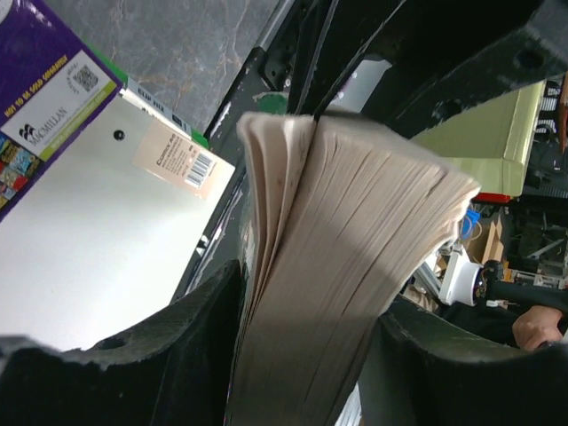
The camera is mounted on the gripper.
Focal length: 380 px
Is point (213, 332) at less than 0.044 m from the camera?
no
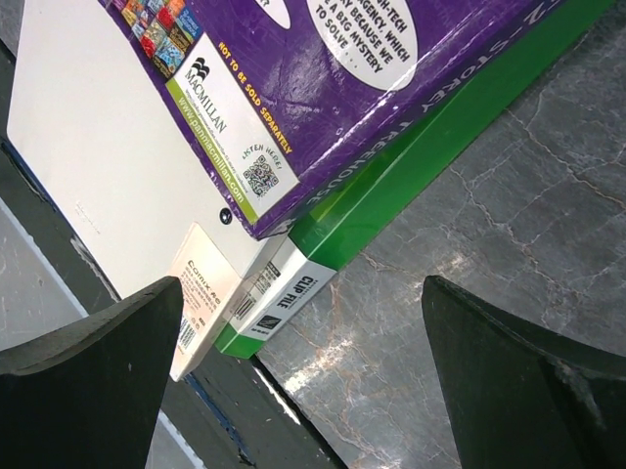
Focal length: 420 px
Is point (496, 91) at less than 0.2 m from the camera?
yes
